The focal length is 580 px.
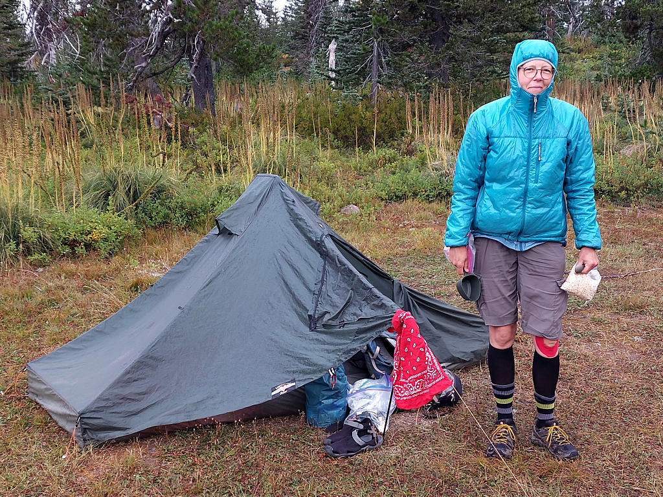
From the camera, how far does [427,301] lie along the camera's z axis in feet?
12.8

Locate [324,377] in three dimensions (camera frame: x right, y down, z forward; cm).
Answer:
(-4, 70, 318)

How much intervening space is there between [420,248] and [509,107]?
4103 millimetres

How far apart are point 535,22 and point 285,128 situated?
19.8ft

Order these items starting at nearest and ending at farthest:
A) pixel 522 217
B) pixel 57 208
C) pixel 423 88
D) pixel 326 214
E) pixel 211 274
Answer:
pixel 522 217
pixel 211 274
pixel 57 208
pixel 326 214
pixel 423 88

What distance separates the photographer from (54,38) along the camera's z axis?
15.1m

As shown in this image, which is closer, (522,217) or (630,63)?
(522,217)

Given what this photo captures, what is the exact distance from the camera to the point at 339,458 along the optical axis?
9.44ft

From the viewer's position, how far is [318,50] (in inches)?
754

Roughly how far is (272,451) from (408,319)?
3.19ft

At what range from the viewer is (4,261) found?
18.9ft

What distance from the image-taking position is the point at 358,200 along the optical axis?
859cm

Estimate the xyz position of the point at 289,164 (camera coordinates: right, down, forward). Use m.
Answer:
(-0.61, -1.23, 8.54)

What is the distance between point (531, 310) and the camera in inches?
104

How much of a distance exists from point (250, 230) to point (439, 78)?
10.6m

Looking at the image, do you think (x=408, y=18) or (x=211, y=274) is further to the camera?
(x=408, y=18)

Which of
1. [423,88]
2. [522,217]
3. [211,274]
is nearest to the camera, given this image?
[522,217]

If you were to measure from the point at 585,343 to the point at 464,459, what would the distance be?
184 cm

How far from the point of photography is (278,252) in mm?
3424

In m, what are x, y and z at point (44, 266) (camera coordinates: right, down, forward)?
(-2.90, 0.19, 5.89)

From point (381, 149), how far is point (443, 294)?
5817 millimetres

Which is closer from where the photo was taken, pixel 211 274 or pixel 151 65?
pixel 211 274

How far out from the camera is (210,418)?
3141 millimetres
